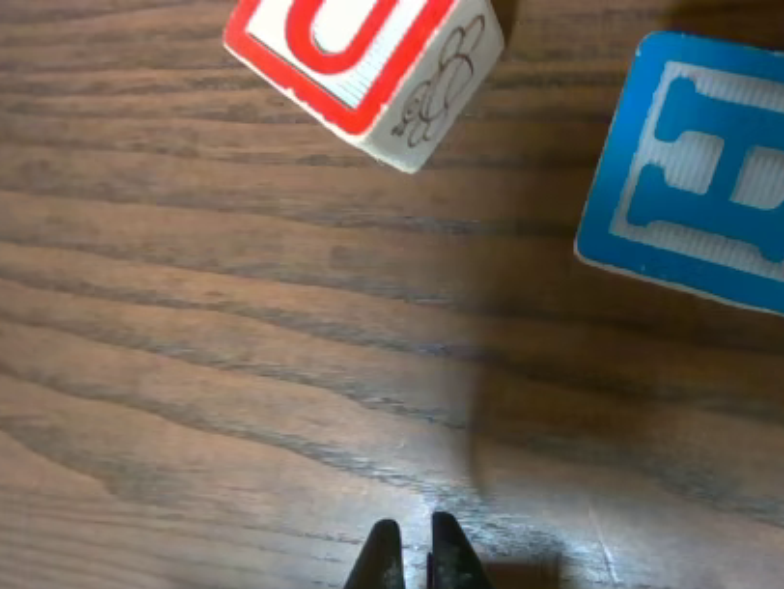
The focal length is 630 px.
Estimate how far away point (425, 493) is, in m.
0.126
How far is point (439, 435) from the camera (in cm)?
12.4
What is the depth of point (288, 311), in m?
0.132
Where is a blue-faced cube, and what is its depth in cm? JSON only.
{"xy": [748, 128], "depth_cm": 7.7}
